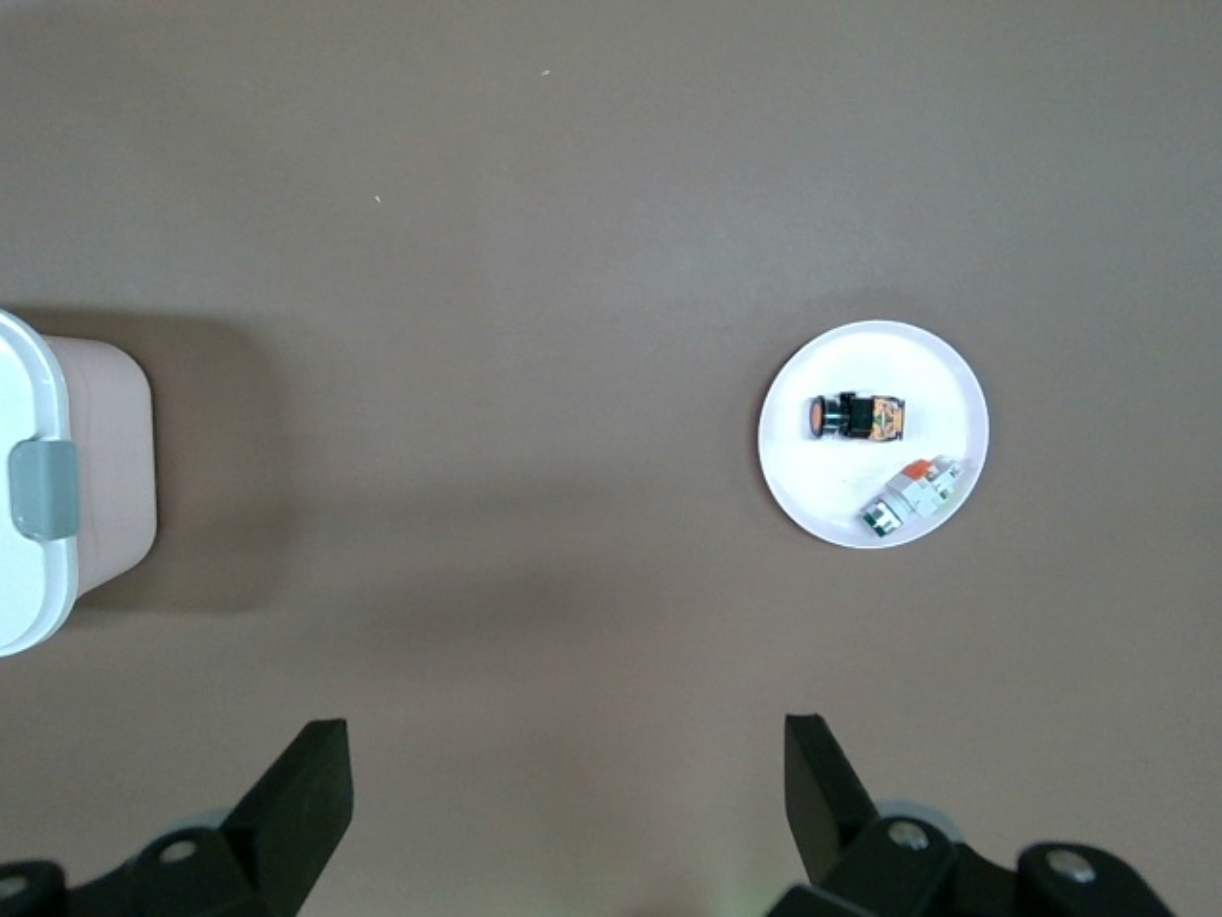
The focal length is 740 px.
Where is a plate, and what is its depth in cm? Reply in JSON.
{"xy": [825, 478], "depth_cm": 61.4}
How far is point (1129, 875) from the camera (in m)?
0.094
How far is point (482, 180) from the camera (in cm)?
59.1
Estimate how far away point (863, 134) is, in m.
0.580
